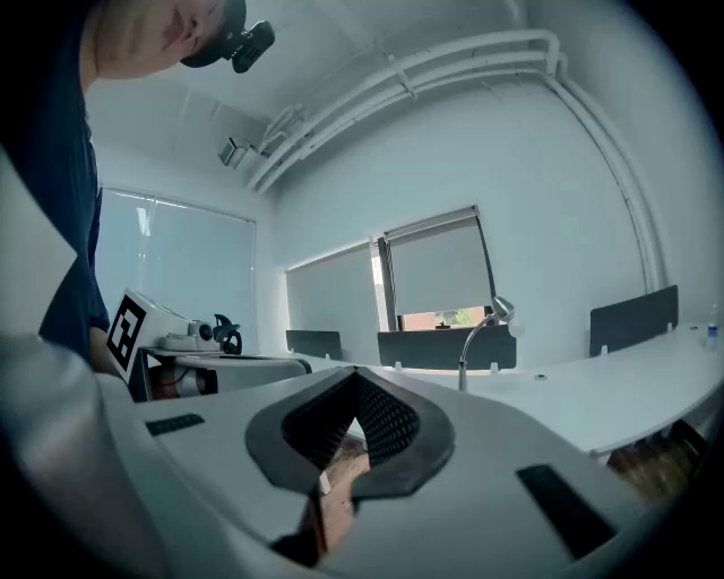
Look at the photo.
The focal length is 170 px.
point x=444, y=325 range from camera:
1.22 metres.
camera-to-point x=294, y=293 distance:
1.99 metres.
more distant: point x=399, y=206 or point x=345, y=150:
Point x=345, y=150.
